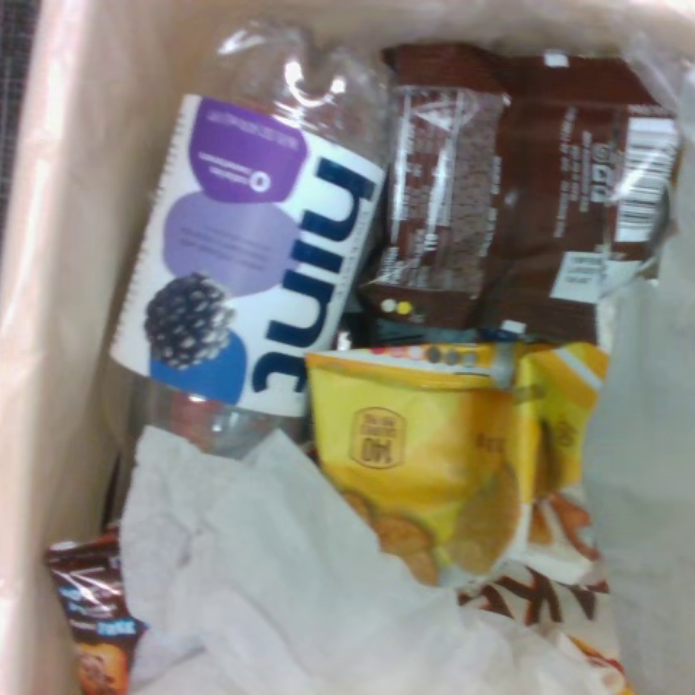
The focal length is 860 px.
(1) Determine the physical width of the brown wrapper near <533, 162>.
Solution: about 9 centimetres
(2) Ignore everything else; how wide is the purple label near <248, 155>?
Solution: about 3 centimetres
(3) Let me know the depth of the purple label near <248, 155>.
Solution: about 27 centimetres
